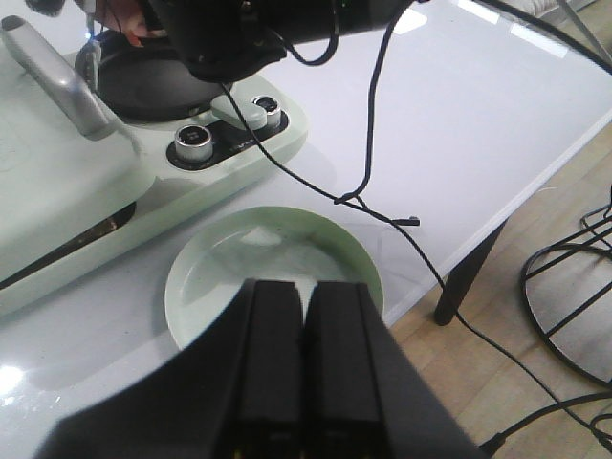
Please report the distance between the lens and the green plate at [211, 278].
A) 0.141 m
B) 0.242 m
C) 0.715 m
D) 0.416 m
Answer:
D
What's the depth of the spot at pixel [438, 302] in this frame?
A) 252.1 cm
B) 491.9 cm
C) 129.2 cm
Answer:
C
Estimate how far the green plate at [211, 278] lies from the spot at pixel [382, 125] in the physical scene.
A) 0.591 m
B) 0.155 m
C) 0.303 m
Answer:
C
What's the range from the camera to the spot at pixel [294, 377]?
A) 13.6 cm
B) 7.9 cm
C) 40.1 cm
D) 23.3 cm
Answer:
B
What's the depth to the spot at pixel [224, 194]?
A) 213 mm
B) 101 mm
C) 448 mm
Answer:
C
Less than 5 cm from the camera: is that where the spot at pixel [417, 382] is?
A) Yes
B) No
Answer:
B
